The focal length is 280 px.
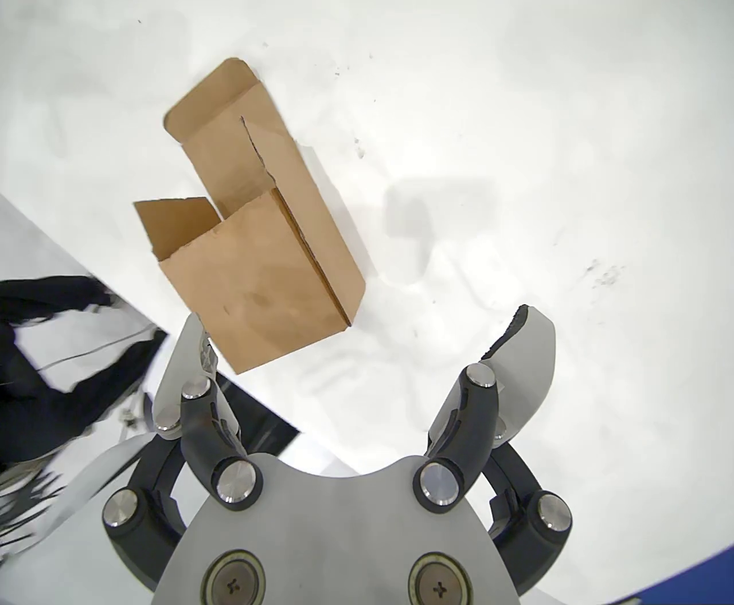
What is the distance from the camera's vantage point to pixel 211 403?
0.08m

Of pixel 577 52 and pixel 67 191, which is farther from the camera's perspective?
pixel 67 191

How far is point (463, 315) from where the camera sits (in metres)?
0.21

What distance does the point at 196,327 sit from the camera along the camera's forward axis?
4.33 inches

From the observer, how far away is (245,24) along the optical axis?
168mm

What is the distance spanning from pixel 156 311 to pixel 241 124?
18.7 cm

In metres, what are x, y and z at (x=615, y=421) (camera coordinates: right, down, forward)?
(0.232, 0.104, 0.213)

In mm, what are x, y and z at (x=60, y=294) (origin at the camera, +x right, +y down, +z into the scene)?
(-958, -17, 903)

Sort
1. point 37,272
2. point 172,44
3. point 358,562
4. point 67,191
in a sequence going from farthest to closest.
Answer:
point 37,272, point 67,191, point 172,44, point 358,562

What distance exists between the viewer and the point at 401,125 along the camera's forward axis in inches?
6.82

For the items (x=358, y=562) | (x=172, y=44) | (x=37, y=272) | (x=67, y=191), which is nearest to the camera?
(x=358, y=562)

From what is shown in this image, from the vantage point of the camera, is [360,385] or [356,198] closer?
[356,198]

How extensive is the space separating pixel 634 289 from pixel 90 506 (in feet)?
1.61

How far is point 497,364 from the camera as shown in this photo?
7.7 cm

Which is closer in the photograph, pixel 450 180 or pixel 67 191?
pixel 450 180

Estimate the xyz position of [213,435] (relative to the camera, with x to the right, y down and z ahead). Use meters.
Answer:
(-0.034, 0.035, 0.071)

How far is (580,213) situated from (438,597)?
217 mm

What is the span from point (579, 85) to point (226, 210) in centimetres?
25.3

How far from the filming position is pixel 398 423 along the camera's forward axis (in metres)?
0.26

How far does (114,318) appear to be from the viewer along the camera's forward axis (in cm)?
108.9

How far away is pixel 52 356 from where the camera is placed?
3.726 ft

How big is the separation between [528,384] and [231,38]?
25.4 centimetres

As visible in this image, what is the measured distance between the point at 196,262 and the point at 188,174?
11.4cm
